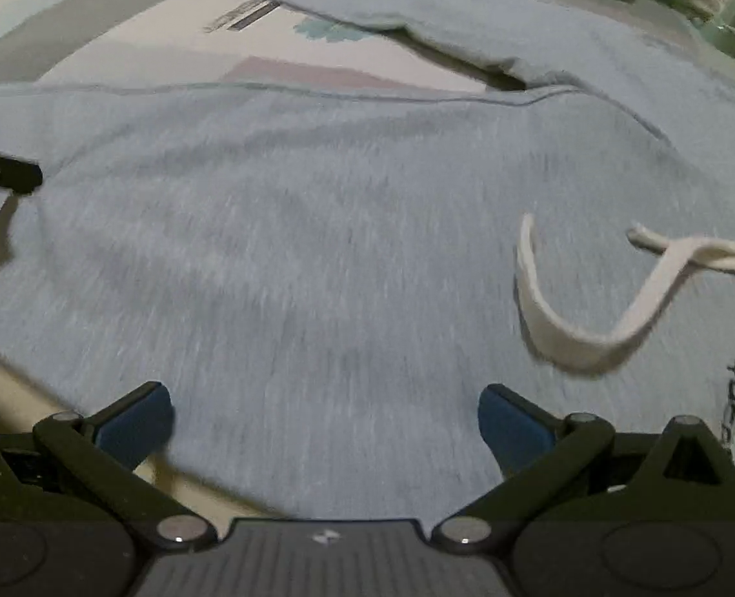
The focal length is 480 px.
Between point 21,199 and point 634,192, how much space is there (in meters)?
0.337

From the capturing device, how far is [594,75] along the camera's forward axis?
312mm

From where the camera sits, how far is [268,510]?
0.137 metres

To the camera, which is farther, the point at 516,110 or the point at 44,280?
the point at 516,110

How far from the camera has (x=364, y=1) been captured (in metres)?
0.398

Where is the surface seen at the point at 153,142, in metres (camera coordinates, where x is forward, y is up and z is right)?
(0.241, 0.087, -0.119)

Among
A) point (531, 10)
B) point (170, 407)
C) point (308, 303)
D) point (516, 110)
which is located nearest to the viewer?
point (170, 407)

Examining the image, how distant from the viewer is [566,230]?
8.00 inches

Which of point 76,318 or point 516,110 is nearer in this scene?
point 76,318

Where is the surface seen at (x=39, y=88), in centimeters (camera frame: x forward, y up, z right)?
(29.6, 17.0, -26.4)

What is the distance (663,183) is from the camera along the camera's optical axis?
22.6cm

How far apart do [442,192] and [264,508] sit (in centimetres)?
15.4

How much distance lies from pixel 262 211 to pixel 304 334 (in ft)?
0.218

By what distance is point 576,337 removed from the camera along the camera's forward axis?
0.538 ft

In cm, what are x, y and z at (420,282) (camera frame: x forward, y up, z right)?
(18.5, 0.6, 2.0)

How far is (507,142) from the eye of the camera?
24.1 cm

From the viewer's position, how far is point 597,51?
34.3 centimetres

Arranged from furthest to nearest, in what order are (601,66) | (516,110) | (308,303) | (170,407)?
(601,66) → (516,110) → (308,303) → (170,407)

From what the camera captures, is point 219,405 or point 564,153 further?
point 564,153

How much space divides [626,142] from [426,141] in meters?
0.121

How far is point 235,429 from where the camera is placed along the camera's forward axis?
152 millimetres

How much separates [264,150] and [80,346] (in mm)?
132

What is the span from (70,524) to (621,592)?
0.072 m
